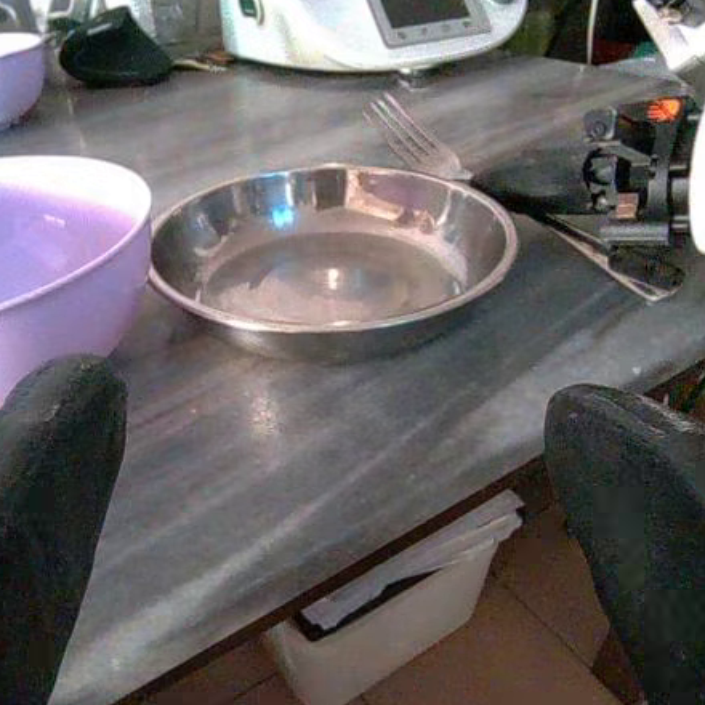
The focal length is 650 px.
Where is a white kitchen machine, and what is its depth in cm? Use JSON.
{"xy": [358, 23], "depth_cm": 57.2}
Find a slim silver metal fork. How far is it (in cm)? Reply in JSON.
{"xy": [425, 154], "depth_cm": 43.7}
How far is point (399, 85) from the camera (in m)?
0.600
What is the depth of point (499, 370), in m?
0.244
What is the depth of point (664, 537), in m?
0.072
